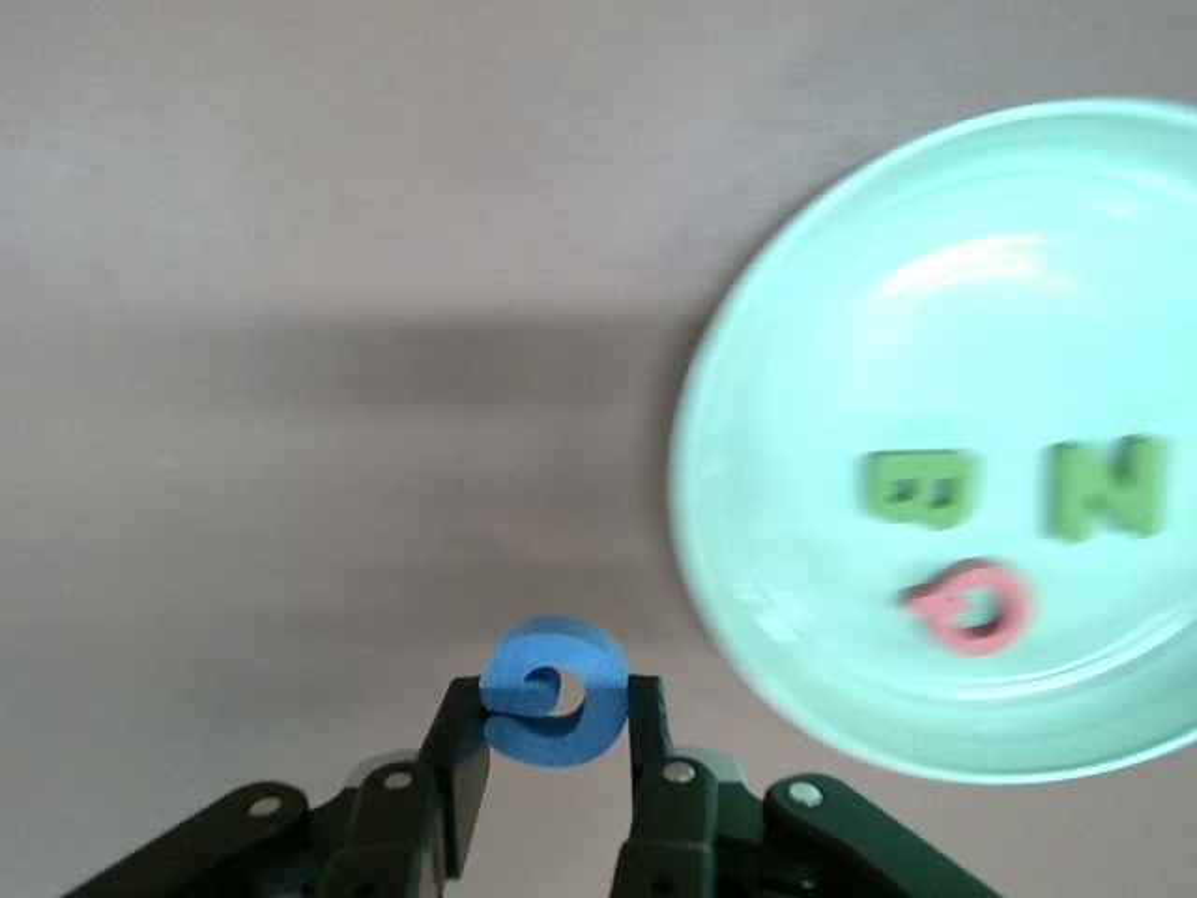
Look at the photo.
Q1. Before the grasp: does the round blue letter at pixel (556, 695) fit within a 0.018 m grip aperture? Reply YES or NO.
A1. NO.

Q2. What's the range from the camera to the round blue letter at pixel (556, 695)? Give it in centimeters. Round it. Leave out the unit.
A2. 15

